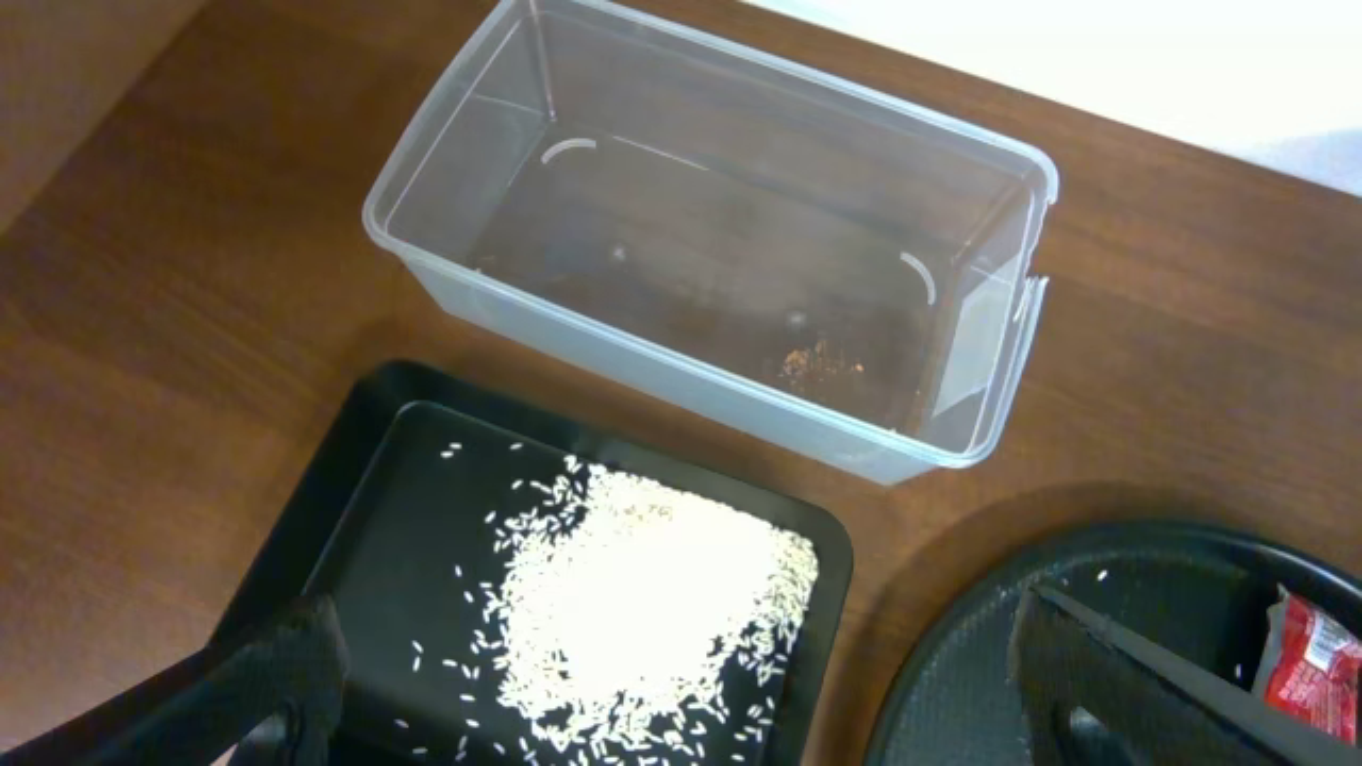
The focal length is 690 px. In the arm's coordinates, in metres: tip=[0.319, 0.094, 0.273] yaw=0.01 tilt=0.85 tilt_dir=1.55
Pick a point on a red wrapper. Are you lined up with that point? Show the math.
Red wrapper: at (1311, 652)
Going straight down, the gripper lands at: (658, 656)
Offset right in the picture ≈ 0.333 m
Offset up in the picture ≈ 0.004 m
Picture right, in the arm's axes = (cos(yaw), sin(yaw)) = (cos(0.01), sin(0.01)) = (1.000, 0.010)
Picture up, in the arm's axes = (-sin(yaw), cos(yaw)) = (-0.010, 1.000)
Move = offset right × picture right + offset up × picture up = 0.333 × (1.000, 0.010) + 0.004 × (-0.010, 1.000) = (0.333, 0.007) m
Target = tip + move = (0.319, 0.094) + (0.333, 0.007) = (0.652, 0.101) m
Length of the move = √(0.333² + 0.007²) = 0.333 m
Lined up (within 0.02 m)? 0.333 ≥ 0.02, so no
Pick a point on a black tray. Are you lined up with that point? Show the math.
Black tray: at (379, 524)
Going straight down, the gripper lands at: (658, 656)
Offset right in the picture ≈ -0.151 m
Offset up in the picture ≈ 0.064 m
Picture right, in the arm's axes = (cos(yaw), sin(yaw)) = (cos(0.01), sin(0.01)) = (1.000, 0.010)
Picture up, in the arm's axes = (-sin(yaw), cos(yaw)) = (-0.010, 1.000)
Move = offset right × picture right + offset up × picture up = -0.151 × (1.000, 0.010) + 0.064 × (-0.010, 1.000) = (-0.152, 0.062) m
Target = tip + move = (0.319, 0.094) + (-0.152, 0.062) = (0.167, 0.156) m
Length of the move = √((-0.152)² + 0.062²) = 0.164 m
Lined up (within 0.02 m)? 0.164 ≥ 0.02, so no
